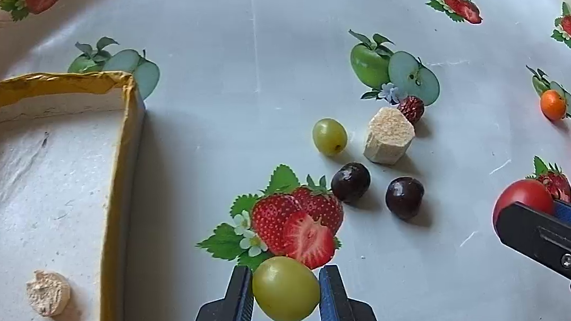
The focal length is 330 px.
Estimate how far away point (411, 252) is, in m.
0.209
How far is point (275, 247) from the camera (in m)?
0.204
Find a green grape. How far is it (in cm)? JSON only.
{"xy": [328, 133], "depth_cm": 22.3}
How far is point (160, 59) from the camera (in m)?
0.246
